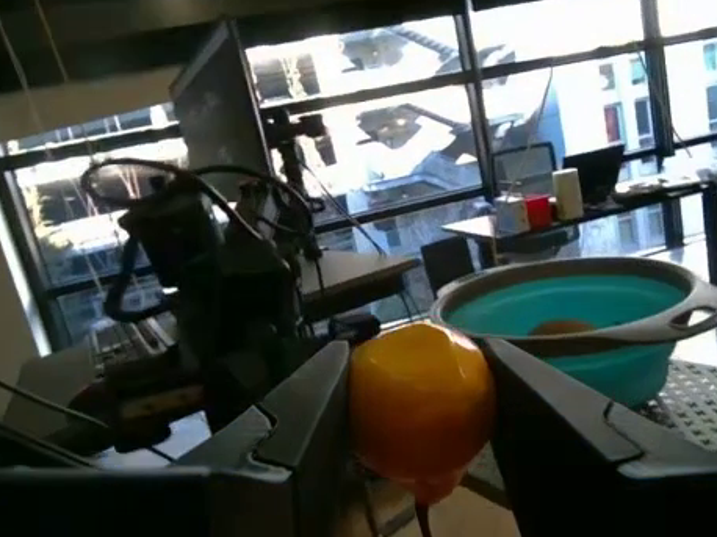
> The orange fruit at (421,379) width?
Maybe 1.1 inches.
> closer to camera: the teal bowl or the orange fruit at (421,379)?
The orange fruit, it seems.
